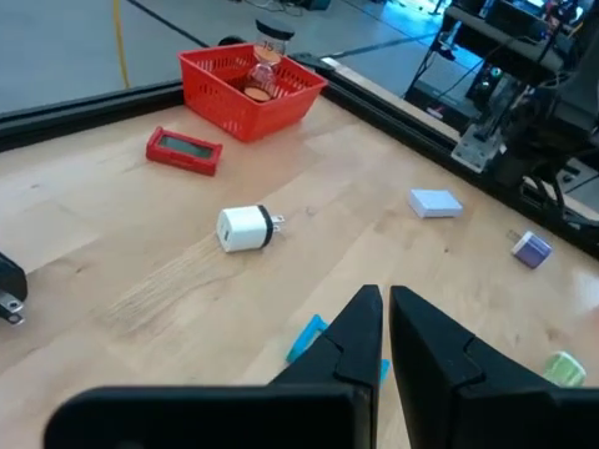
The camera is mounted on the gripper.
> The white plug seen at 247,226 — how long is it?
It's about 5 cm long.
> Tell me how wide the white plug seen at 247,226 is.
Maybe 3 cm.
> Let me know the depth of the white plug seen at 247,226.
The depth is 31 cm.
